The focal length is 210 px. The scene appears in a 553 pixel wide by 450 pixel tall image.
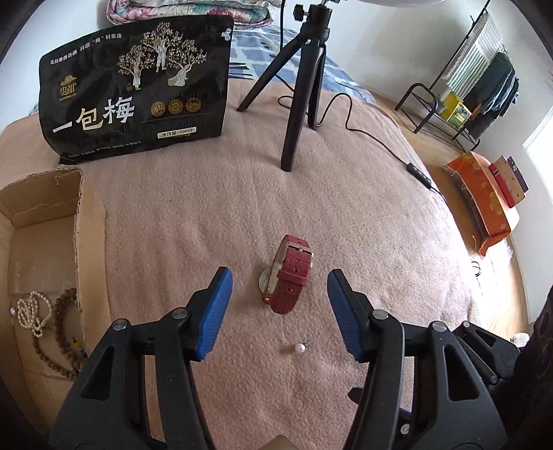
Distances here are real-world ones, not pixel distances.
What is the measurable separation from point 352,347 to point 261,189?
0.187m

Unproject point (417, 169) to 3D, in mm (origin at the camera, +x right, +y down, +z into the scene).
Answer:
(285, -100, 359)

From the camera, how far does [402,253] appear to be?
0.798 ft

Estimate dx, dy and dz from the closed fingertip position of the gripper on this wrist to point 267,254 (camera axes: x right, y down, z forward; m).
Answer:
(-0.009, -0.002, 0.064)

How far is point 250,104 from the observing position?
12.32 inches

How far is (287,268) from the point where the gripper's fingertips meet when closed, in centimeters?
1.0

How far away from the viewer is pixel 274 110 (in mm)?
320

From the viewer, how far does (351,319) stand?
7.6cm

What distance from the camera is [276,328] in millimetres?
162

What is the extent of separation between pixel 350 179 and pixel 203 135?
204 millimetres

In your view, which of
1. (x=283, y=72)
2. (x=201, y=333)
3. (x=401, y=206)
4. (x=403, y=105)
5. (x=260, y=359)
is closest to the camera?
(x=201, y=333)

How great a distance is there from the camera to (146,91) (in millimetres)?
163

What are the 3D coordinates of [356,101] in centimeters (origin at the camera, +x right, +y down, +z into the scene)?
(19.4, -28.7, 44.2)

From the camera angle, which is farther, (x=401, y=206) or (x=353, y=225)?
(x=401, y=206)

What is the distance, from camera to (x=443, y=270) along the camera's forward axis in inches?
10.11

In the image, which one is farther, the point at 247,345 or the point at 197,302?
the point at 247,345

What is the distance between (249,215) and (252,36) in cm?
82.9

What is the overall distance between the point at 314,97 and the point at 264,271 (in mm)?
241

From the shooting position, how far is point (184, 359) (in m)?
0.052

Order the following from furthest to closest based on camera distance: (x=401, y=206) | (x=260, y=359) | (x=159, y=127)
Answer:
(x=401, y=206)
(x=159, y=127)
(x=260, y=359)

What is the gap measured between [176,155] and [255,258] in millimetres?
150

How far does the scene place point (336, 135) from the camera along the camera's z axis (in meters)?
0.333

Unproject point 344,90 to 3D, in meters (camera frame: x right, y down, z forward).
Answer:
(0.190, -0.364, 0.506)

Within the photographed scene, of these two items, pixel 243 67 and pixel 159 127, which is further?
pixel 243 67

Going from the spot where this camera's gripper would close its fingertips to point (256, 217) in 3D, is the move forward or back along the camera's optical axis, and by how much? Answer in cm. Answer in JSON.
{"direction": "forward", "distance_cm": 8.0}

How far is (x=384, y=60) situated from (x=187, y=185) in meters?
1.960

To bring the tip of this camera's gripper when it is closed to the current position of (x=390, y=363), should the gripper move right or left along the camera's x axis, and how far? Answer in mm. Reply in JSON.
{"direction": "right", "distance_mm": 35}
